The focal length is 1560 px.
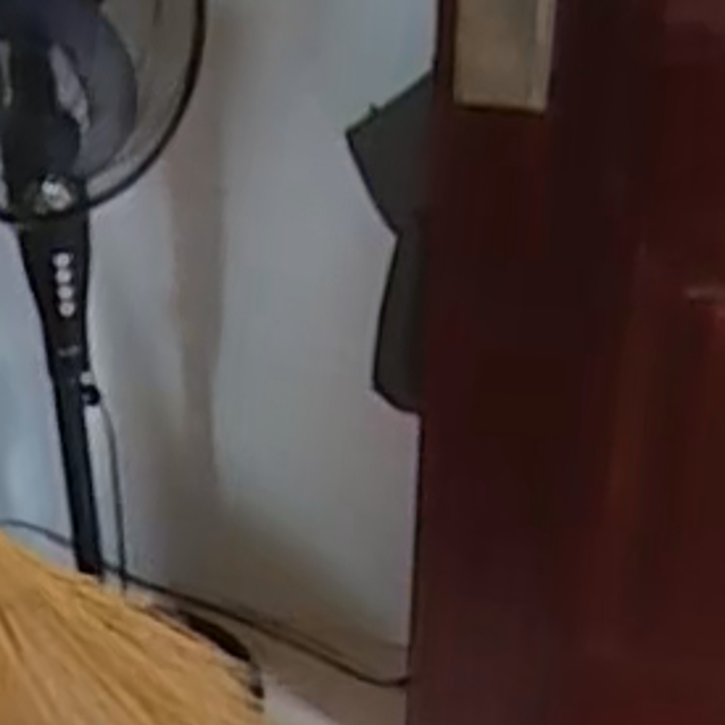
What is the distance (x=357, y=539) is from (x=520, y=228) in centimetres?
52.5

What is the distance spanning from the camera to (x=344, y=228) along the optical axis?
62.99 inches

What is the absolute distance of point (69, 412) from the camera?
1.653 meters

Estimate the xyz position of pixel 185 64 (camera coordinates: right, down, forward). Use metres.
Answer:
(-0.146, -0.244, 1.310)

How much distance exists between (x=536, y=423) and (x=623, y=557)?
0.175 m

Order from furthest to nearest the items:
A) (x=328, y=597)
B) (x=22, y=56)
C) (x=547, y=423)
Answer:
(x=328, y=597) > (x=547, y=423) > (x=22, y=56)

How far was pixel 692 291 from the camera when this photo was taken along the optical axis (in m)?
1.365

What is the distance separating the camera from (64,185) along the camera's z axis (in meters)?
1.347

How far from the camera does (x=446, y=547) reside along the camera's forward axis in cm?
177.0

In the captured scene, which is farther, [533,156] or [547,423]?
[547,423]

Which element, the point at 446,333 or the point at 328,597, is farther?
the point at 328,597

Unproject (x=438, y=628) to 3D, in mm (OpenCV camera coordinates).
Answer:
(91, 316, 1833)

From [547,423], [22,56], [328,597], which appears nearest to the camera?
[22,56]

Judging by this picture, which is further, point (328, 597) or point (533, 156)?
point (328, 597)

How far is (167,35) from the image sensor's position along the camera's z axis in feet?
4.220

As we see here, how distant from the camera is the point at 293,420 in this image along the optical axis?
1.773 meters

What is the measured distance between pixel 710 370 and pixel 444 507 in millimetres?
415

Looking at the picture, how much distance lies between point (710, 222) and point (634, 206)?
71mm

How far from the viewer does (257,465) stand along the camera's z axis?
6.048 feet

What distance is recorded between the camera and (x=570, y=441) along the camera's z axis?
1.609 metres

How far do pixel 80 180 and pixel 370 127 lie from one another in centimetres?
28.3

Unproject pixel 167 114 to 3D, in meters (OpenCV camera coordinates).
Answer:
(-0.169, -0.213, 1.368)

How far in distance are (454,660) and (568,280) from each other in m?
0.577
